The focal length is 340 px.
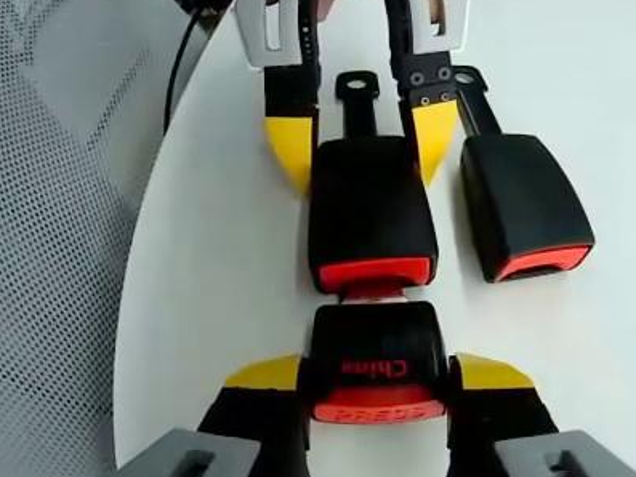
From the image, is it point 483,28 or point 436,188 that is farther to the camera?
point 483,28

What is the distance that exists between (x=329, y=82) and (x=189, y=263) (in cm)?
14.9

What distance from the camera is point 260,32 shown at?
0.12m

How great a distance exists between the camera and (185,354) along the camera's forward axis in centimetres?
14.4

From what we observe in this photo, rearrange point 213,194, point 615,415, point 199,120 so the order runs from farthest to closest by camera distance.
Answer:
1. point 199,120
2. point 213,194
3. point 615,415

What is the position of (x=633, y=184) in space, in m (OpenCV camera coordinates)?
(0.203, -0.032, 0.147)

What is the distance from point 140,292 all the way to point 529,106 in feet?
0.88

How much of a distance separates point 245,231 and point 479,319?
119mm

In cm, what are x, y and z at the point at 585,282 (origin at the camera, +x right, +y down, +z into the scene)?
(13.1, 2.4, 12.9)

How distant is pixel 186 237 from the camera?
0.17m

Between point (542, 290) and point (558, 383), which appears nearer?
point (558, 383)

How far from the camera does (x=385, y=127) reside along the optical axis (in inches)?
7.42

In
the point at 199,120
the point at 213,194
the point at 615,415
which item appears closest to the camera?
the point at 615,415

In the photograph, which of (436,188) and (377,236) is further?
(436,188)

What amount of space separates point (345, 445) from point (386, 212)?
0.10m

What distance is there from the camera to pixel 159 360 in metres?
0.14

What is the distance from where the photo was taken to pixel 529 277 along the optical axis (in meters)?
0.14

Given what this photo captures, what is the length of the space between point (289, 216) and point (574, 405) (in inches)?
6.53

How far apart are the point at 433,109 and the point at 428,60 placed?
2.3cm

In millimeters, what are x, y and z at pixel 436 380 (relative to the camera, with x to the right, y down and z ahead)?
(40, 50, 106)

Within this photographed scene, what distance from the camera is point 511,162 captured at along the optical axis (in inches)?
5.37

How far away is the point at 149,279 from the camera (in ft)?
0.54

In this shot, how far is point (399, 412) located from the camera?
0.11 meters
